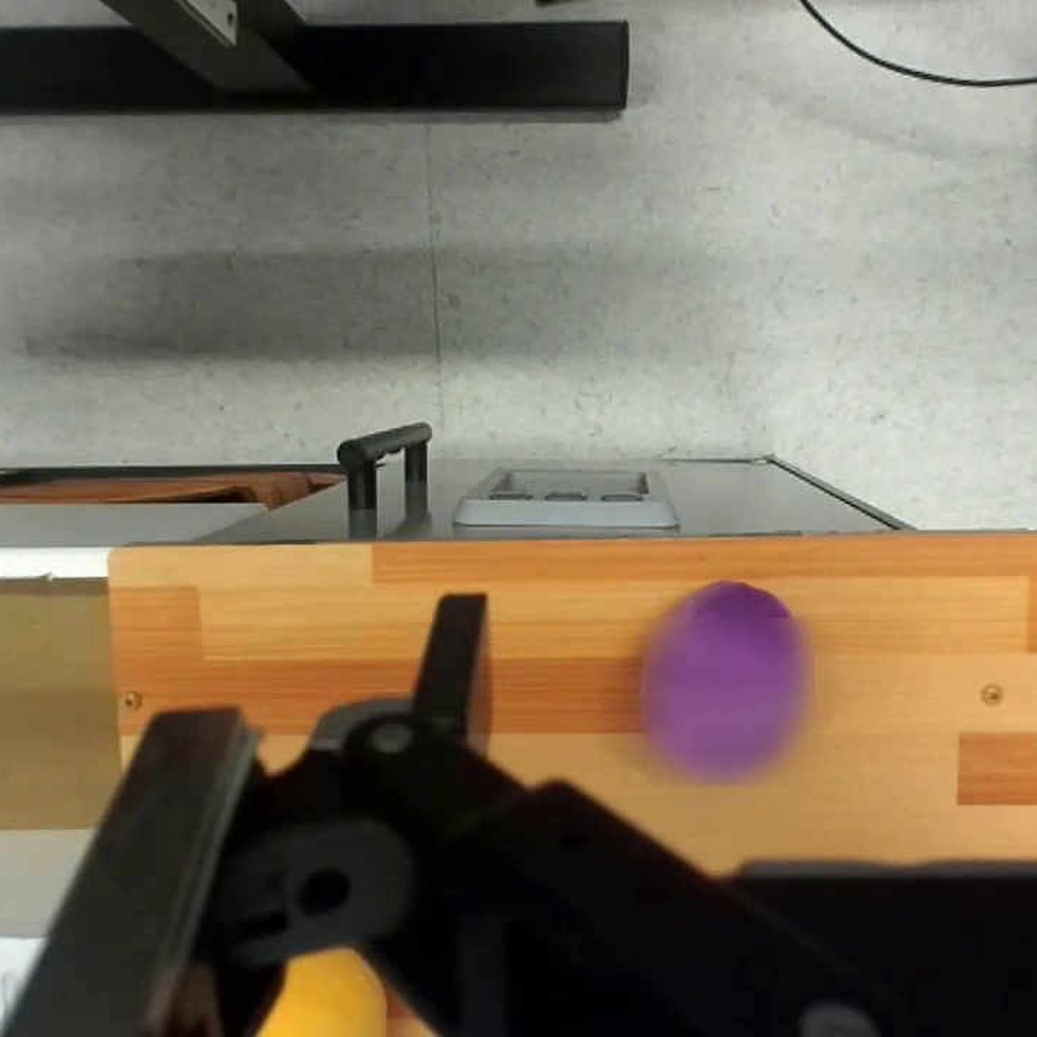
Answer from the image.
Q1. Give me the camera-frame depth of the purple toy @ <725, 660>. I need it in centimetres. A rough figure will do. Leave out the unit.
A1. 40

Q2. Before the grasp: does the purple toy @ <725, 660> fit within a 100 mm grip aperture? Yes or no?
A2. yes

